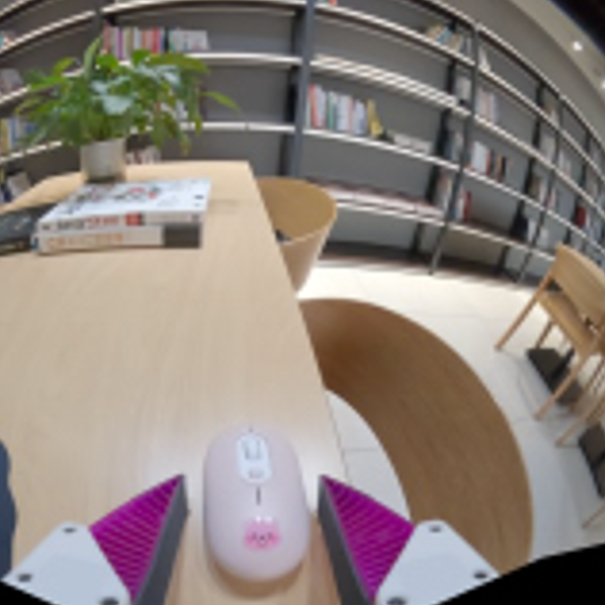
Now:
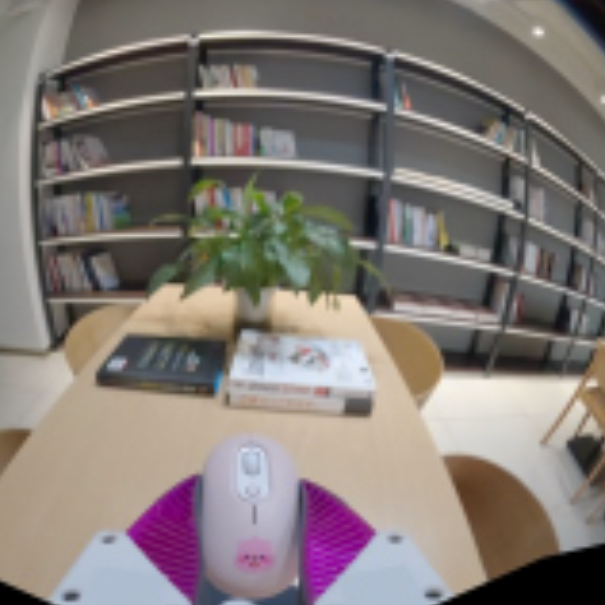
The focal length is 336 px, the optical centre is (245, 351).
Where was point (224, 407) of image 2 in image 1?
[38, 258]
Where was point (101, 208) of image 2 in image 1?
[14, 130]
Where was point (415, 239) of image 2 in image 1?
[341, 125]
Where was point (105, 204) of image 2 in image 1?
[17, 126]
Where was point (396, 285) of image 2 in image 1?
[323, 174]
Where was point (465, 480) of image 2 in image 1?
[353, 337]
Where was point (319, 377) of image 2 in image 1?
[137, 206]
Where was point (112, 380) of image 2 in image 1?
out of view
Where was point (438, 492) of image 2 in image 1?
[276, 331]
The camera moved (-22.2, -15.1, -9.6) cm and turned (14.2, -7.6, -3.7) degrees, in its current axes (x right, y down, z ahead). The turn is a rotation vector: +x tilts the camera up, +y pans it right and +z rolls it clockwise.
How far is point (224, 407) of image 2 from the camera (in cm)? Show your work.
In image 1: (38, 258)
Lens distortion: too large to triangulate
Depth: about 59.5 cm
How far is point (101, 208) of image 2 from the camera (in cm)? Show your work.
In image 1: (14, 130)
Lens distortion: too large to triangulate
Depth: about 188.2 cm
